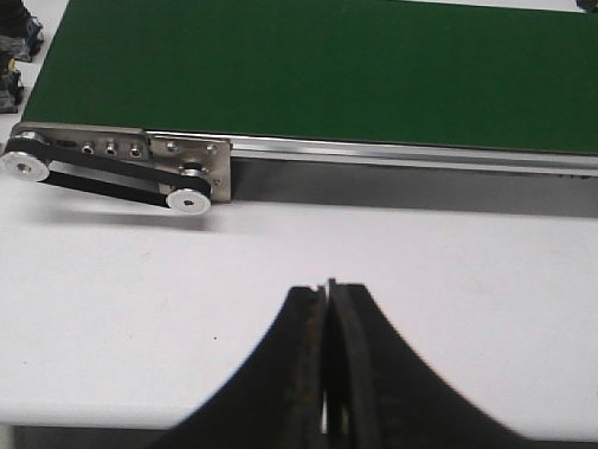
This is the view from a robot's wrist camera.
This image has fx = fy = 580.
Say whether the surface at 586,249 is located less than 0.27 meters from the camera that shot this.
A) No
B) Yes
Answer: A
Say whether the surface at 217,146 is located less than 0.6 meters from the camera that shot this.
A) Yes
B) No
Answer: A
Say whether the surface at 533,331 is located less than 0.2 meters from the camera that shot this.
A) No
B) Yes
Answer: A
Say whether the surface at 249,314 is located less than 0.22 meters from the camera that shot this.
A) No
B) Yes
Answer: A
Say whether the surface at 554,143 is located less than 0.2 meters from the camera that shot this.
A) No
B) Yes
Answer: A
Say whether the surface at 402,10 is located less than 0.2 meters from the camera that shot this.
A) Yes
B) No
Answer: B
